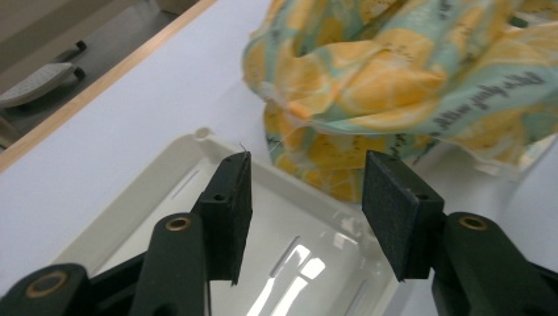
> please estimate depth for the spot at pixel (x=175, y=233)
6.7 centimeters
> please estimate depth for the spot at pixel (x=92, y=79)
159.7 centimeters
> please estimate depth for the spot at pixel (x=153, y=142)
31.1 centimeters
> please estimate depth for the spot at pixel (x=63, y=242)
26.2 centimeters
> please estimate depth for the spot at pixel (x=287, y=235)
21.7 centimeters
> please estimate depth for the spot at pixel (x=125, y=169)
29.8 centimeters
